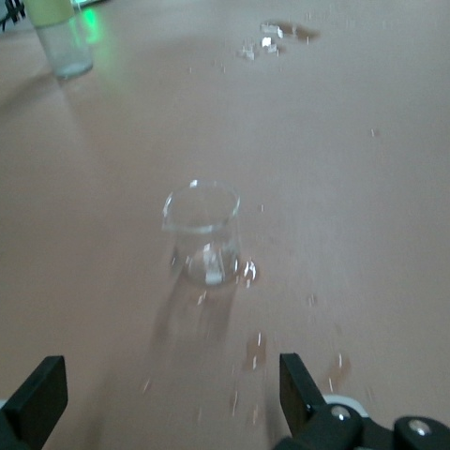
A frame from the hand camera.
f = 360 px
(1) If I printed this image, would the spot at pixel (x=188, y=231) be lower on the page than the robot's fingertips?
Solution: no
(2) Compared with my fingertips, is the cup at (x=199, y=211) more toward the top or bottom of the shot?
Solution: top
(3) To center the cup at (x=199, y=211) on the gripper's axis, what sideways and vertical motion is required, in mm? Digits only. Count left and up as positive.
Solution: -13, 54
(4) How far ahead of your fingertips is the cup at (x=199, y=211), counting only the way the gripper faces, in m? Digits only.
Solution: 0.167
